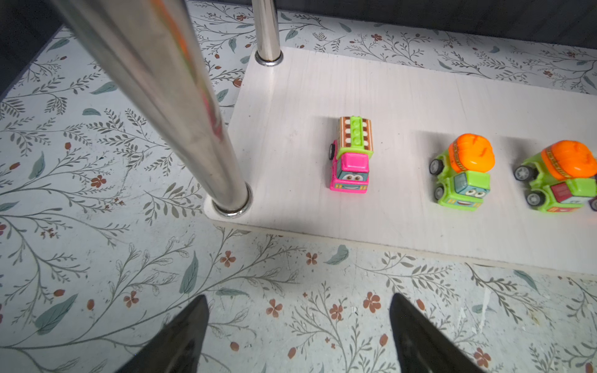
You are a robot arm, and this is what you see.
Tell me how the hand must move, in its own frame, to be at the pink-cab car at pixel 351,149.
right 0.040 meters, up 0.042 meters, forward 0.084 meters

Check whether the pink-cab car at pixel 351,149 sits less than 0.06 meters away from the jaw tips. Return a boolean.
false

